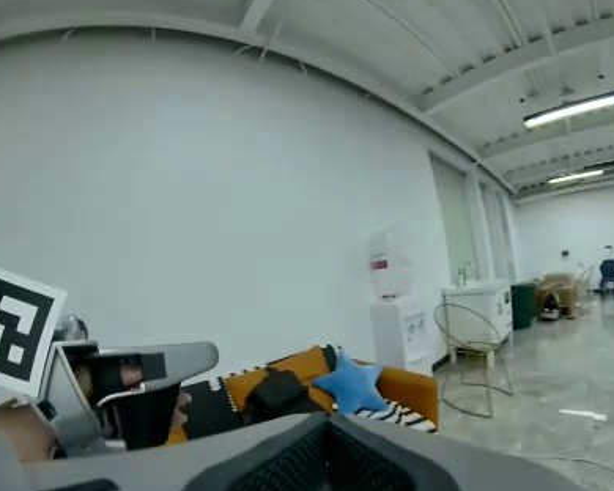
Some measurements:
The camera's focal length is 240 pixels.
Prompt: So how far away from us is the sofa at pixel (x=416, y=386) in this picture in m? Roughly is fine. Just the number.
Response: 0.9

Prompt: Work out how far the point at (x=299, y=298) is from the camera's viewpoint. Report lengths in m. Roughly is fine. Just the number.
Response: 1.3

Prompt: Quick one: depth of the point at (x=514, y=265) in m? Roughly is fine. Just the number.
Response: 3.8

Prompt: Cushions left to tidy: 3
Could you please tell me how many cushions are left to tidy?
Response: 3 cushions

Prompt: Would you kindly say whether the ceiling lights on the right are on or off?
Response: The ceiling lights on the right are on.

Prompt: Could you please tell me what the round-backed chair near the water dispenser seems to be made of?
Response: Its frame seems to be made of thin metal wire or rod.

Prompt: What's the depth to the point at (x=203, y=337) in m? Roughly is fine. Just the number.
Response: 1.0

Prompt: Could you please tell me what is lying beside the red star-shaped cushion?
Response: The star-shaped cushion is actually blue, and a dark object is lying beside it.

